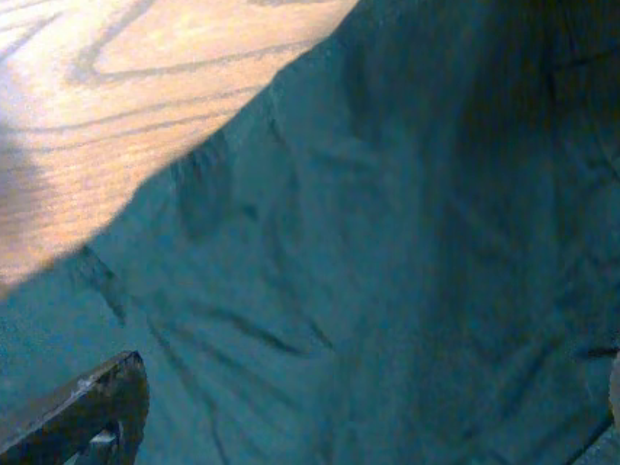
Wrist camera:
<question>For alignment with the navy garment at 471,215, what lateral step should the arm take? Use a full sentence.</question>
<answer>The sideways correction needed to align the end effector with the navy garment at 471,215 is 1.7 inches to the right.</answer>
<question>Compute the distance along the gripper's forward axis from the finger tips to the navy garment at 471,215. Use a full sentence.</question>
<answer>The approach depth from the fingertips to the navy garment at 471,215 is about 4.8 inches.</answer>
